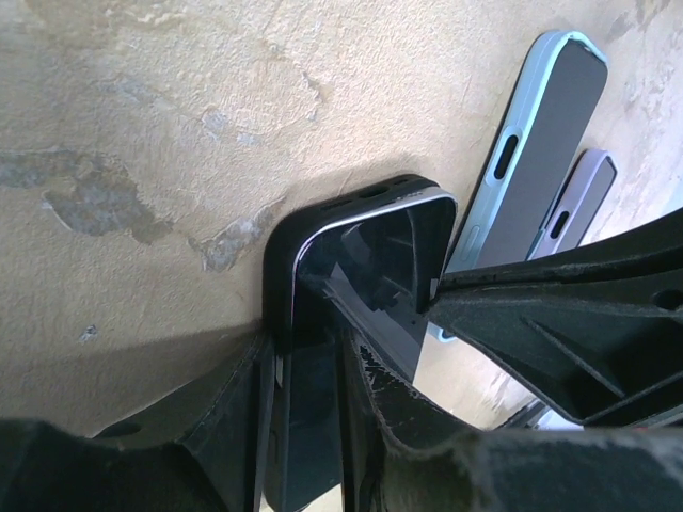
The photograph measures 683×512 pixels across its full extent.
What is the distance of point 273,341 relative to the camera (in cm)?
13.5

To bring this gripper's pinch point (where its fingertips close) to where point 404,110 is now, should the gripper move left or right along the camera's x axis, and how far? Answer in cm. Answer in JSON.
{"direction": "right", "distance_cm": 3.2}

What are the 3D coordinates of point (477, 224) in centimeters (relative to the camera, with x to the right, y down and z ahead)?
(6.2, -1.4, 21.1)

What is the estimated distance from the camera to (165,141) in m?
0.096

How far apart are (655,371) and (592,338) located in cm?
2.2

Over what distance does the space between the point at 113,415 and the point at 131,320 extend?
0.030 metres

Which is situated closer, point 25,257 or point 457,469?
point 457,469

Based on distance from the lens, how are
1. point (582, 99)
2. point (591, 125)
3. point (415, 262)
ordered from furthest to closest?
point (591, 125) > point (582, 99) > point (415, 262)

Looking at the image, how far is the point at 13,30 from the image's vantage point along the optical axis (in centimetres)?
7.0

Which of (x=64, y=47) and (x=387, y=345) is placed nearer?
(x=64, y=47)

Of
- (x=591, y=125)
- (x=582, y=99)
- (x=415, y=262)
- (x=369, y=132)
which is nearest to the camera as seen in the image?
(x=369, y=132)

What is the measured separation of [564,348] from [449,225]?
0.064 m

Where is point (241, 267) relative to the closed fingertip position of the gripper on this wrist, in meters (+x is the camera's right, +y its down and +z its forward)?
(-0.017, -0.023, -0.019)

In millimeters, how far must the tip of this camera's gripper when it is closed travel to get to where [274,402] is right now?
29

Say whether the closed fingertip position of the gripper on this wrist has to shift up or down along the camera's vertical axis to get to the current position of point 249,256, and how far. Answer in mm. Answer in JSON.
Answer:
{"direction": "up", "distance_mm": 26}

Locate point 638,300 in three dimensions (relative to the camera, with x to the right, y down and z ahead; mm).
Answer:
(98, 15, 152)

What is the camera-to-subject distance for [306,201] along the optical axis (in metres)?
0.136

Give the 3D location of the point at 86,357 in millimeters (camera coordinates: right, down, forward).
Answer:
(-60, 24, 106)

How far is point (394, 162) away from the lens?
0.517ft

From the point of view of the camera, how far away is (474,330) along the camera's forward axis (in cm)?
18.3

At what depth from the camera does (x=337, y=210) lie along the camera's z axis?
0.449 ft

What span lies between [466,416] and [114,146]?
0.395m

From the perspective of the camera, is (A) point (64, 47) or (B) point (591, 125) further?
(B) point (591, 125)

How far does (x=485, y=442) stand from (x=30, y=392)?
10.5 cm

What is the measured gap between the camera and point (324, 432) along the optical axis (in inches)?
7.13

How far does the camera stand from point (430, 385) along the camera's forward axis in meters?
0.296

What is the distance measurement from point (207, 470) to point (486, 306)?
12.9 cm
